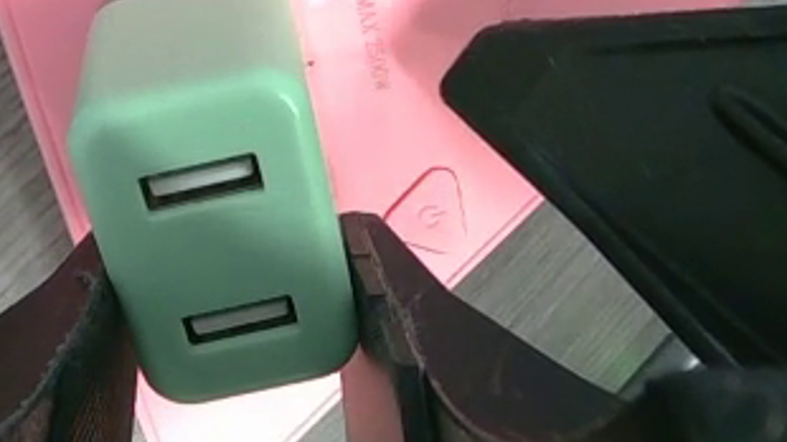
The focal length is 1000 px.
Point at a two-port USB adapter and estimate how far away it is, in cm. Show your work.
Location: (199, 163)
Edge pixels: (87, 209), (323, 158)
Apparent size = √((323 - 87)² + (209 - 158)²) = 241 px
Real size ≈ 2.6 cm
Depth = focal length · real size / apparent size = 1000 · 2.6 / 241 = 10.8 cm
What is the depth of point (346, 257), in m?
0.12
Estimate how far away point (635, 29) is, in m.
0.12
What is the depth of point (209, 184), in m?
0.11
